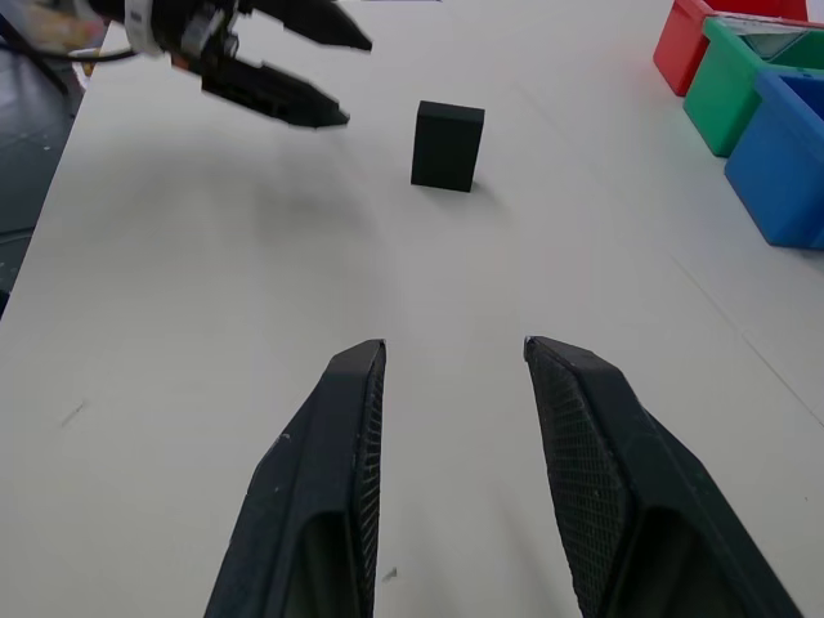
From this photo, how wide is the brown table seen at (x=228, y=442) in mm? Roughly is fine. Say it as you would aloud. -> Not in this picture.
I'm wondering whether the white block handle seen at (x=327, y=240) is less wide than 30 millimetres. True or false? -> White block handle not found.
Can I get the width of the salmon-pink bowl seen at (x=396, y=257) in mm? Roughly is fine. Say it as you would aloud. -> No salmon-pink bowl in view.
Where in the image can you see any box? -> (x=446, y=146)
